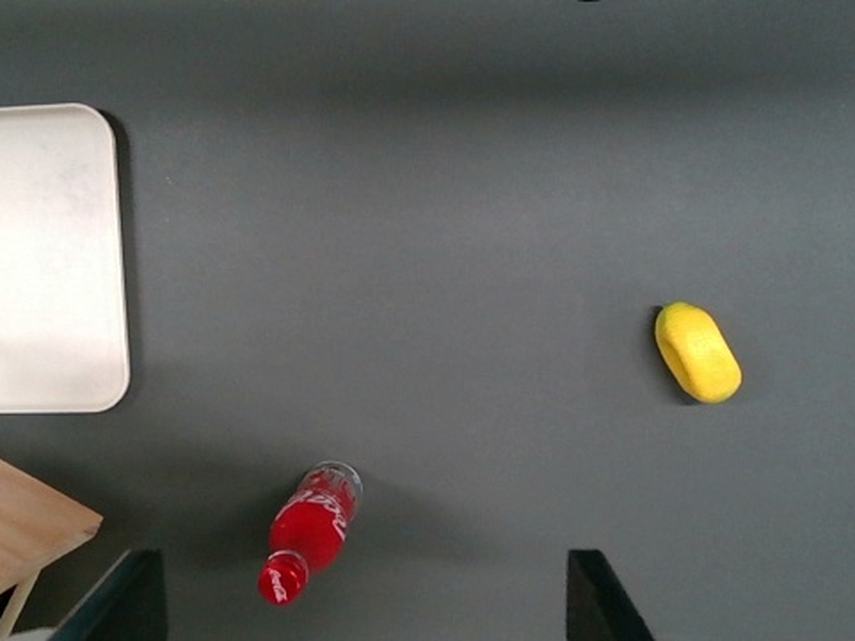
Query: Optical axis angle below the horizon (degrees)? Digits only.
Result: 85
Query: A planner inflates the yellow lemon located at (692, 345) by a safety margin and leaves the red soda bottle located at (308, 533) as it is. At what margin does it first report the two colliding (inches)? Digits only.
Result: 10.5
